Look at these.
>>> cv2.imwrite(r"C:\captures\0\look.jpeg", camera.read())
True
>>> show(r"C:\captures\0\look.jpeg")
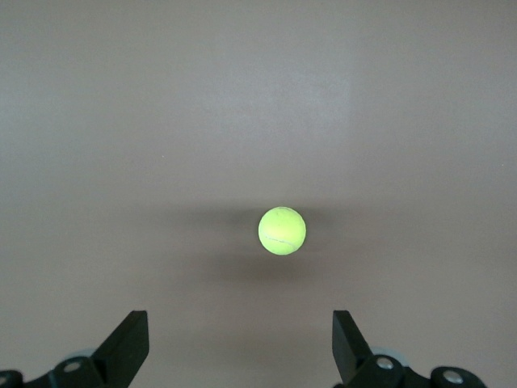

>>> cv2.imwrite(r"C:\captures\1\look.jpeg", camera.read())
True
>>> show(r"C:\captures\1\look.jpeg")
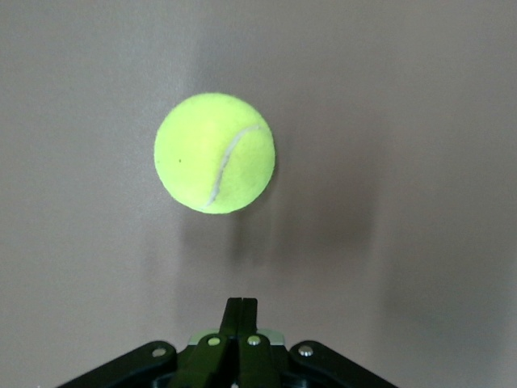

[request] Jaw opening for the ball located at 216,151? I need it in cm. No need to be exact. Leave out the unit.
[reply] 7
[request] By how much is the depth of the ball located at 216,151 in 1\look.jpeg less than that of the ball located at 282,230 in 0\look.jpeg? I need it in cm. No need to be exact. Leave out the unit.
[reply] 26
